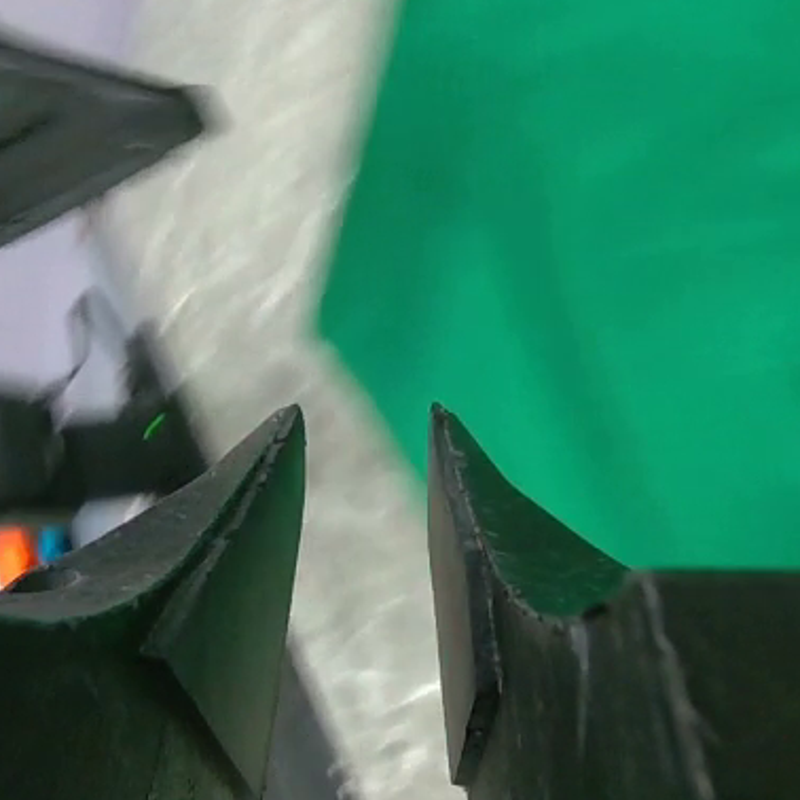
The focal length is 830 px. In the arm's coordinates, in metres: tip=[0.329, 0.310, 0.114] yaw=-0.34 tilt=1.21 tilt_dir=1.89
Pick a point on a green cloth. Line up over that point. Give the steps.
Green cloth: at (699, 221)
Going straight down, the gripper lands at: (708, 392)
Error right in the picture ≈ -0.003 m
Error up in the picture ≈ 0.040 m
Picture right, in the arm's axes = (cos(yaw), sin(yaw)) = (cos(-0.34), sin(-0.34)) = (0.943, -0.333)
Picture up, in the arm's axes = (-sin(yaw), cos(yaw)) = (0.333, 0.943)
Move = error right × picture right + error up × picture up = -0.003 × (0.943, -0.333) + 0.040 × (0.333, 0.943) = (0.010, 0.039) m
Target = tip + move = (0.329, 0.310) + (0.010, 0.039) = (0.339, 0.349) m
Length of the move = √(0.010² + 0.039²) = 0.040 m
Already lined up (within 0.02 m)? 0.040 ≥ 0.02, so no
